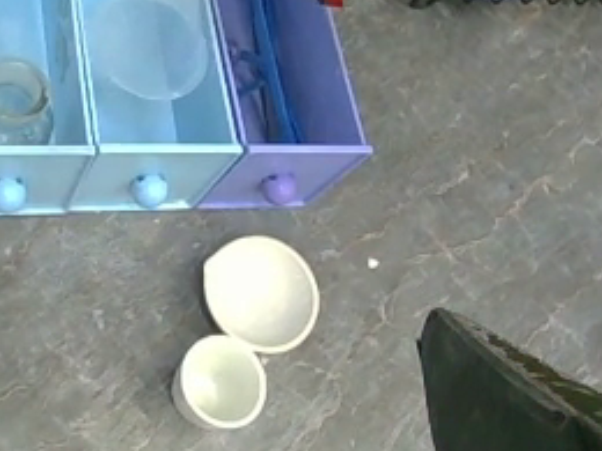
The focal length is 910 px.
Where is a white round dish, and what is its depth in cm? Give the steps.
Location: (262, 299)
Endpoints: (204, 294), (318, 294)
Span in the image = 318 - 204 = 114 px
Actual span ~ 6.4 cm
Depth = focal length * actual span / span in the image = 910 * 6.4 / 114 = 51.1 cm
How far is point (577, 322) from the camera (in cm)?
57.9
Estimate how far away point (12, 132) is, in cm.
40.9
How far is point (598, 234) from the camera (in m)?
0.613
